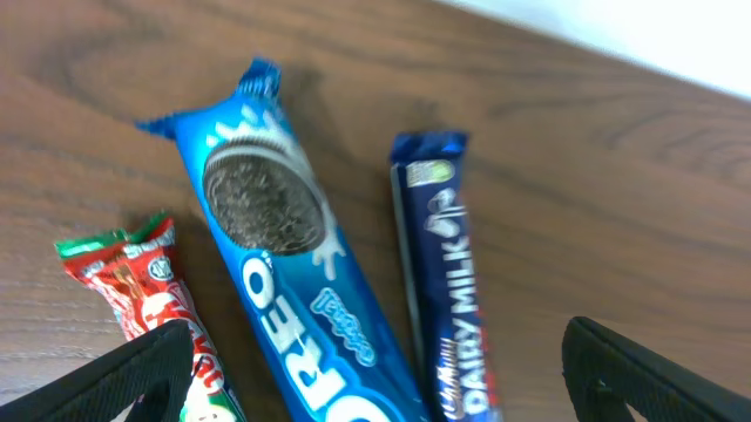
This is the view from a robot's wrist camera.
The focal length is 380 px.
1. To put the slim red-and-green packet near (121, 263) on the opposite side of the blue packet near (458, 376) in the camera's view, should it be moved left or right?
right
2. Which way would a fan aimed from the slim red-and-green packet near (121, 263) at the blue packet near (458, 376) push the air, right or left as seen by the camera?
right
